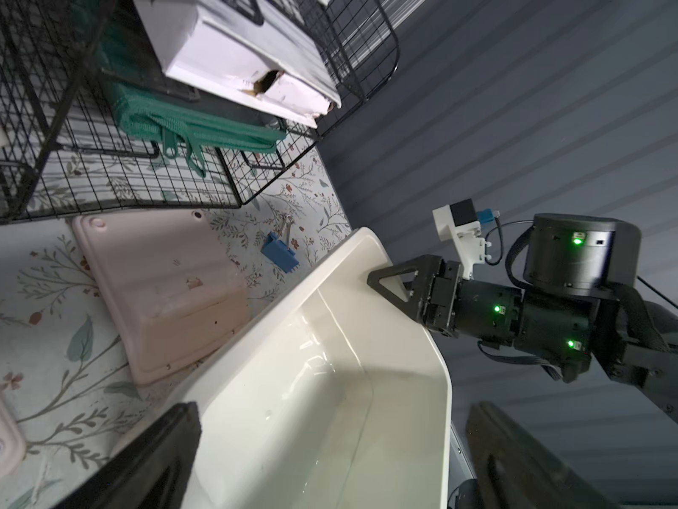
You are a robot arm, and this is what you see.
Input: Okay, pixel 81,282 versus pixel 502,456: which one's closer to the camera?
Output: pixel 502,456
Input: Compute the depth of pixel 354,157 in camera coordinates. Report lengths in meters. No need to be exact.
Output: about 0.68 m
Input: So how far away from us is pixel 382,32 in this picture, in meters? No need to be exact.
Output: about 0.61 m
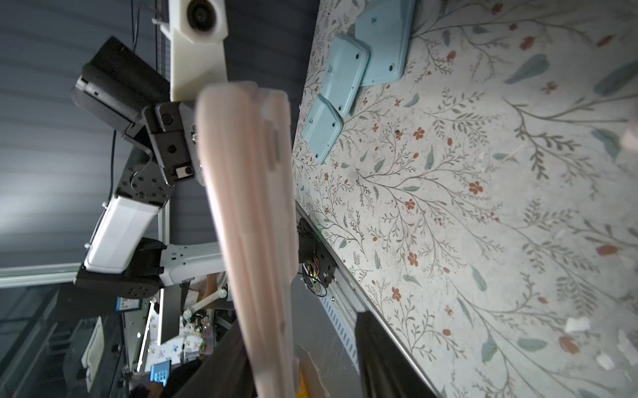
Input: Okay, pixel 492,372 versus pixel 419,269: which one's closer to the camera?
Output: pixel 492,372
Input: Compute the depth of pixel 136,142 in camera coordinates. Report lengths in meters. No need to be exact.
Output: about 0.24 m
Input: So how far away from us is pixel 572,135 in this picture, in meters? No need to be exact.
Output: about 0.19 m
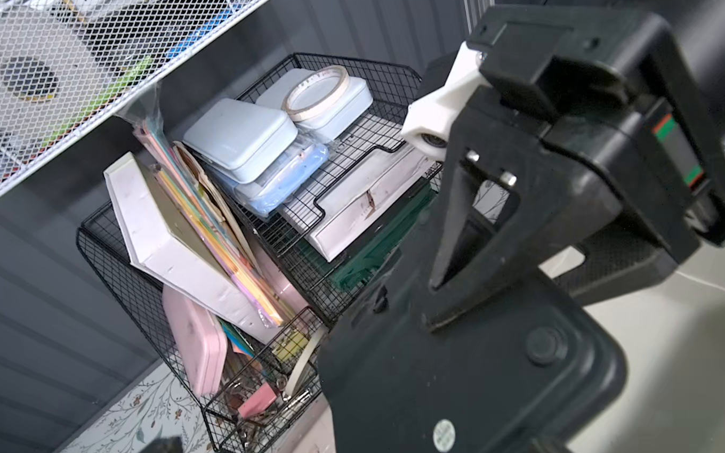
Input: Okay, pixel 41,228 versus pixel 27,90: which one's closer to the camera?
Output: pixel 27,90
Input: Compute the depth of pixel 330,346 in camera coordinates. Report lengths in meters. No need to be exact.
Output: about 0.19 m
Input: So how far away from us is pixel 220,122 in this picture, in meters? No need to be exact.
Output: about 0.47 m
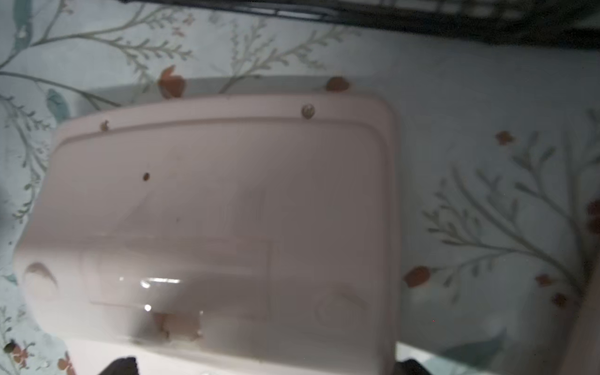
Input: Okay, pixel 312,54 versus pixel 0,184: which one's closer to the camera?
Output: pixel 312,54
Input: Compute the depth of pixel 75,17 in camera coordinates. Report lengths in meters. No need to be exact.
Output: about 0.11 m
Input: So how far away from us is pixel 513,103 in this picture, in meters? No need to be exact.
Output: about 0.09 m
